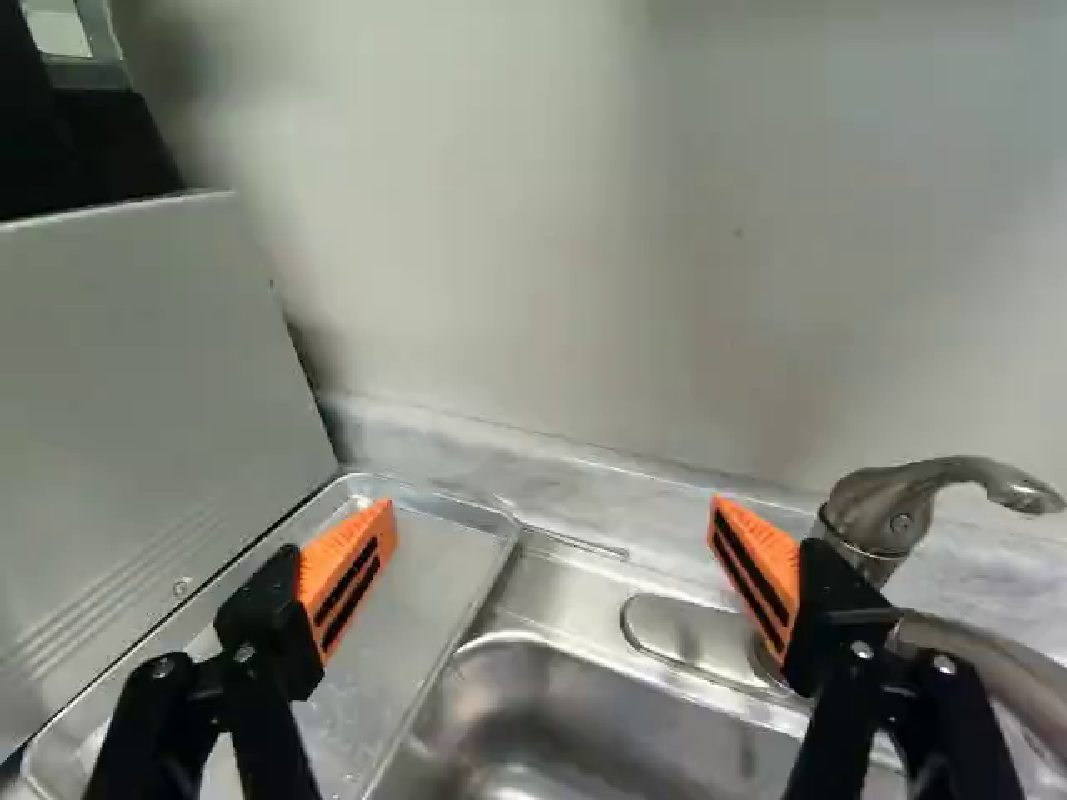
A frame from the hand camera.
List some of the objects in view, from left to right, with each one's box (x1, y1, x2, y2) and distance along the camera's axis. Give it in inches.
- metal tray: [22, 473, 518, 800], 15.9 in
- stainless steel sink: [368, 540, 805, 800], 14.4 in

